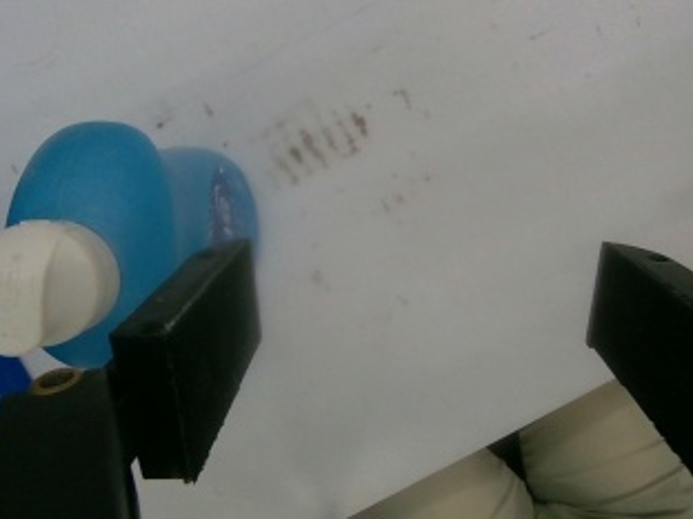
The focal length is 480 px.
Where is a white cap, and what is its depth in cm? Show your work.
Location: (45, 280)
Edge pixels: (25, 222), (61, 341)
Span in pixels = √((61 - 25)² + (341 - 222)²) = 124 px
Real span ≈ 3.2 cm
Depth = focal length · real span / span in pixels = 480 · 3.2 / 124 = 12.4 cm
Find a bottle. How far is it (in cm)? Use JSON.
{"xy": [123, 205], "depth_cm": 14.8}
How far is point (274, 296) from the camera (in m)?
0.32
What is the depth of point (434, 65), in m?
0.31
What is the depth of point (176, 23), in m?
0.29
